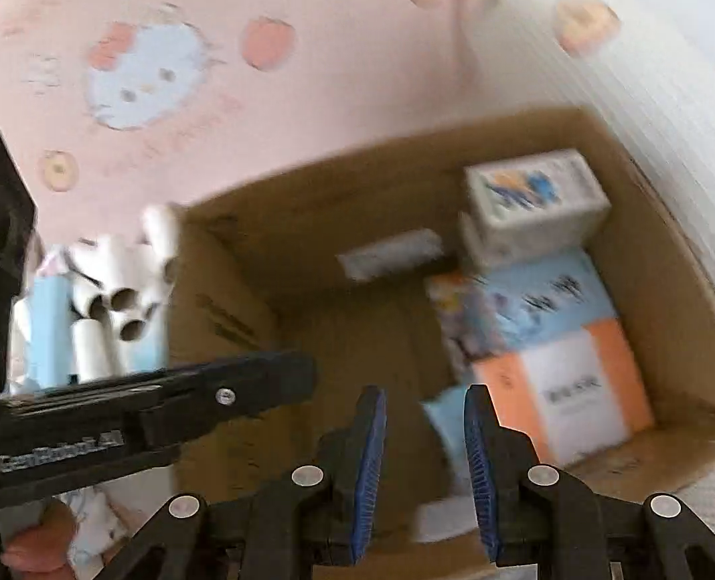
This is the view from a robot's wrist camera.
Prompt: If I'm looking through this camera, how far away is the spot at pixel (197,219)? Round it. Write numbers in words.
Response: Eleven inches.

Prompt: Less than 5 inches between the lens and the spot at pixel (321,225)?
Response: No.

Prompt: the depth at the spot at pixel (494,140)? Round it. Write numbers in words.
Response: Eleven inches.

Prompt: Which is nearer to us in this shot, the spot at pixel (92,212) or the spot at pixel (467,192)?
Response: The spot at pixel (467,192).

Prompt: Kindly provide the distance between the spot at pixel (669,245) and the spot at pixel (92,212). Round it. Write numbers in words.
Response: Twenty-four inches.

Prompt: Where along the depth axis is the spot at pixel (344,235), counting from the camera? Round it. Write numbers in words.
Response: Thirteen inches.

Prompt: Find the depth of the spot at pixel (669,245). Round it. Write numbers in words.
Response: Eight inches.

